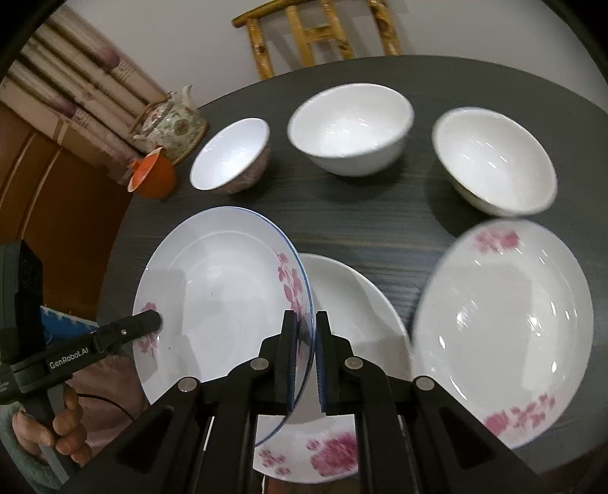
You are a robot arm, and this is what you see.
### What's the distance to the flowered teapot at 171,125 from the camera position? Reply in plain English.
The estimated depth of the flowered teapot at 171,125 from the camera is 31.5 cm.

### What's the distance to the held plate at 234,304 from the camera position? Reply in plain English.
The estimated depth of the held plate at 234,304 from the camera is 15.2 cm.

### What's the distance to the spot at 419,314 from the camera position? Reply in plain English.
The estimated depth of the spot at 419,314 from the camera is 13.1 cm.

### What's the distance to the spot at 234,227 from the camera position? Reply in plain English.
The estimated depth of the spot at 234,227 from the camera is 15.4 cm.

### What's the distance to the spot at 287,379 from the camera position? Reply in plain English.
The estimated depth of the spot at 287,379 from the camera is 7.2 cm.

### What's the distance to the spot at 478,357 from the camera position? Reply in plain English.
The estimated depth of the spot at 478,357 from the camera is 11.9 cm.

